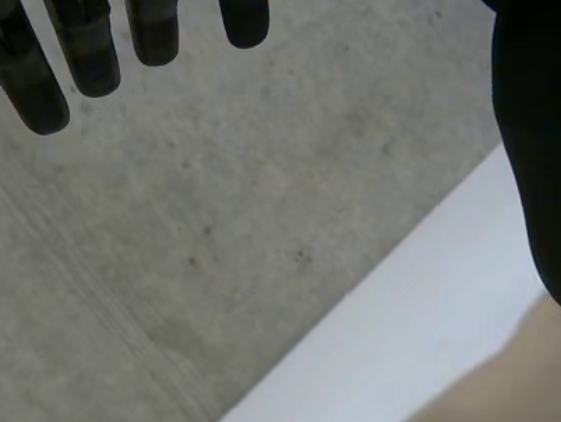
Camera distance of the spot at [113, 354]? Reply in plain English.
It's about 0.543 metres away.
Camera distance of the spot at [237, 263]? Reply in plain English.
It's about 0.624 metres away.
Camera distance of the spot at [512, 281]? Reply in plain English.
It's about 0.413 metres away.
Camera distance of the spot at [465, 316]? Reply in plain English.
It's about 0.411 metres away.
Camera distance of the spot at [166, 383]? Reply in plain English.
It's about 0.558 metres away.
